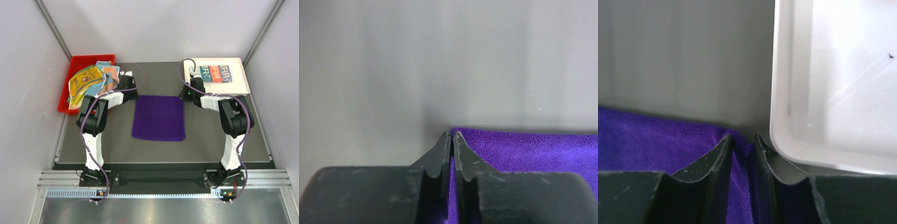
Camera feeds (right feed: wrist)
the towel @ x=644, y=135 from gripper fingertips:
0.132 m
